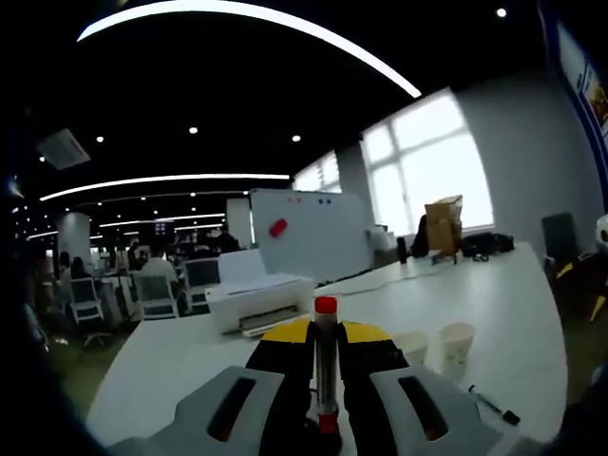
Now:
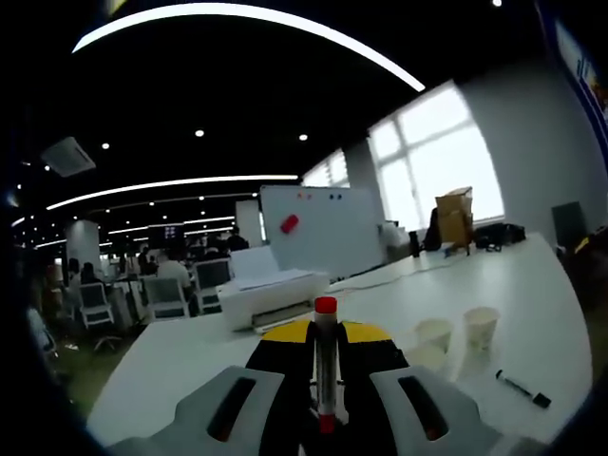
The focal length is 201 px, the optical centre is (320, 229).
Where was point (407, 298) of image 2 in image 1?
[390, 306]
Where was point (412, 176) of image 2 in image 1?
[404, 181]
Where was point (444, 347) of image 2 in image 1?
[420, 360]
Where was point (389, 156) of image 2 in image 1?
[381, 160]
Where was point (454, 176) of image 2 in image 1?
[446, 182]
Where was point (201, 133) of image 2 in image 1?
[195, 130]
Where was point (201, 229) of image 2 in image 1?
[192, 225]
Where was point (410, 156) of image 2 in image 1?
[403, 161]
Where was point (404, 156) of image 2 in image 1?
[396, 161]
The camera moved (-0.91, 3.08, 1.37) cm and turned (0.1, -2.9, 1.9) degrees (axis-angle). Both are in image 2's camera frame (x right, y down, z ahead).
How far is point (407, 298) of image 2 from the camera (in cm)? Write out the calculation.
Same point in image 1: (390, 306)
Lens distortion: too large to triangulate
Depth ≈ 67.0 cm
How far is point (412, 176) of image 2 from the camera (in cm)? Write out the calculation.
Same point in image 1: (404, 181)
Lens distortion: too large to triangulate
Depth ≈ 250.3 cm
